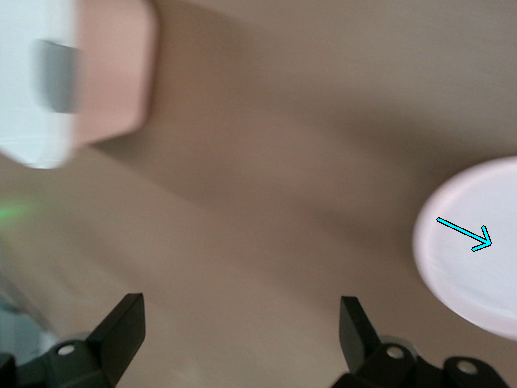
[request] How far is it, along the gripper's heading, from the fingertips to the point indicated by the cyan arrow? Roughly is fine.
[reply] The fingertips would draw even with the point indicated by the cyan arrow after a forward move of 7 inches.
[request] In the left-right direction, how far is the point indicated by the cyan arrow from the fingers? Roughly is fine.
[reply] Centering the tool tip on the point indicated by the cyan arrow calls for a sideways translation of 9 inches right.
